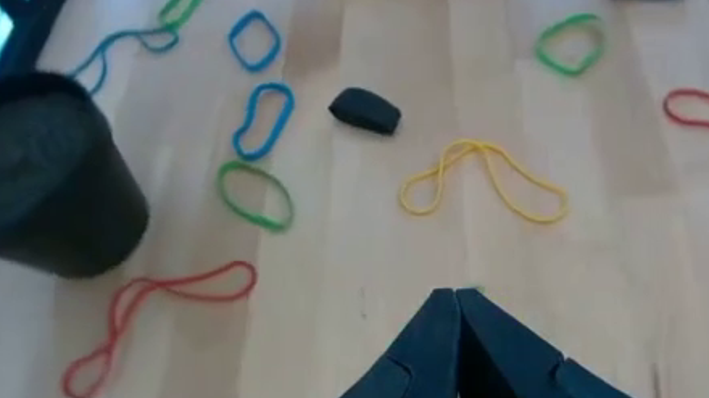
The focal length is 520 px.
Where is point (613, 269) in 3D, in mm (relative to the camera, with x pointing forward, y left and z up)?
(305, -158, -43)

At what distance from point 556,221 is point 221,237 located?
0.742 feet

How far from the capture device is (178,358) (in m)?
0.327

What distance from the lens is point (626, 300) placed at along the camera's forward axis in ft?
0.967

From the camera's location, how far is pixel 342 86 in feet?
1.388

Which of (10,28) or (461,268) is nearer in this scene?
(461,268)

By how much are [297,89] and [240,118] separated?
0.166ft

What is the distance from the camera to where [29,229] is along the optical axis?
29.1 centimetres

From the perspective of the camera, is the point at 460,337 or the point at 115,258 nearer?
the point at 460,337

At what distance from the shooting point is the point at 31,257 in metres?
0.317

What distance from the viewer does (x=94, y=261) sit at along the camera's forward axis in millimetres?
352

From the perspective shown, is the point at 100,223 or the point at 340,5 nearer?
the point at 100,223

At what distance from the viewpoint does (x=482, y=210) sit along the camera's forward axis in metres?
0.343

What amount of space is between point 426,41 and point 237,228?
215mm

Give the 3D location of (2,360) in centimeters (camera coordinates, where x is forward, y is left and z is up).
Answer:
(34.8, 22.8, -10.5)

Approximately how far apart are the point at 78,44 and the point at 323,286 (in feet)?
1.162

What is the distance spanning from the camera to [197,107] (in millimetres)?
438
